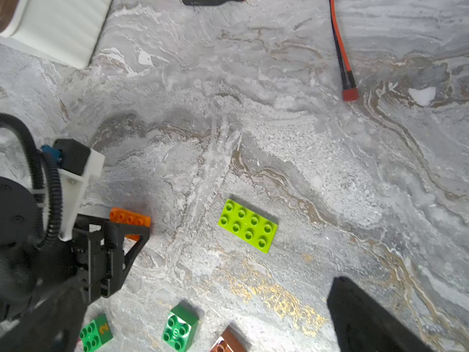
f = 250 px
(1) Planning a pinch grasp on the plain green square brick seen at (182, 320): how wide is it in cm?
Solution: It measures about 3.4 centimetres.
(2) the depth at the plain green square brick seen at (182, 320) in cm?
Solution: Around 29.1 centimetres.
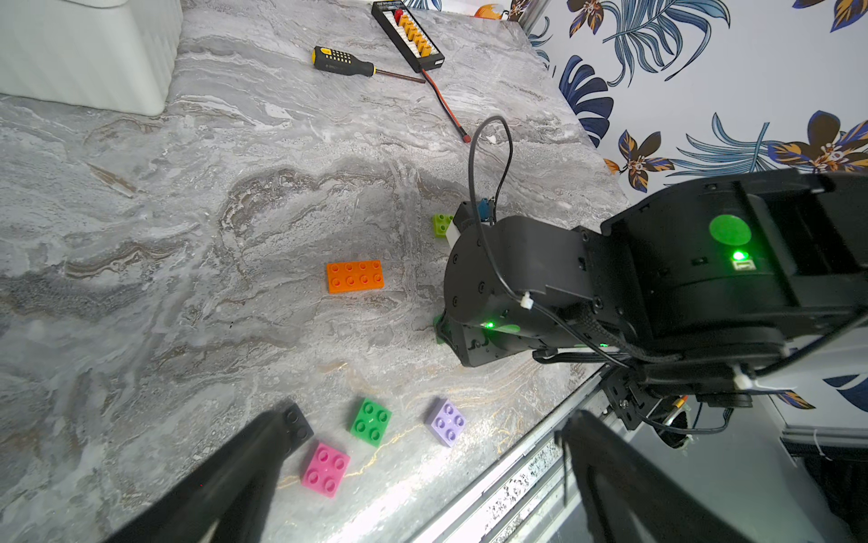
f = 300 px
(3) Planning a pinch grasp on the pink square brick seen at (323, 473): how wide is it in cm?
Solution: It measures about 3.1 centimetres.
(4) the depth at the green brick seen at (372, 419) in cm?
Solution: Around 29.9 centimetres.
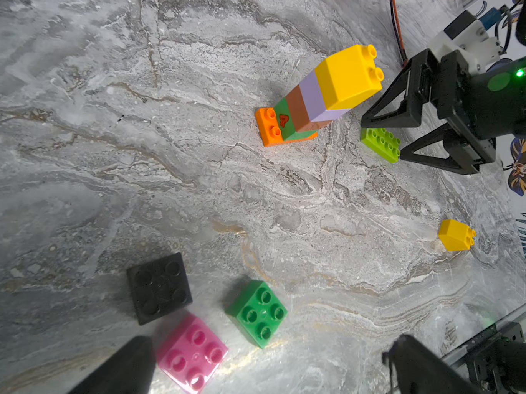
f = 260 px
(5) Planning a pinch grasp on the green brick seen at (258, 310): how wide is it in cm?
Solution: It measures about 3.7 centimetres.
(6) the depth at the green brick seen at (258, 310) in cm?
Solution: Around 18.8 centimetres.
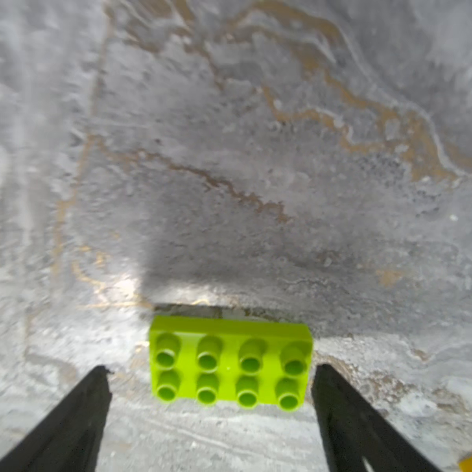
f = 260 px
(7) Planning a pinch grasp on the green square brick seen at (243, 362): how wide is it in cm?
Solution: It measures about 3.2 centimetres.
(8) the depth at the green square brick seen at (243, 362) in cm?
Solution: Around 10.0 centimetres.
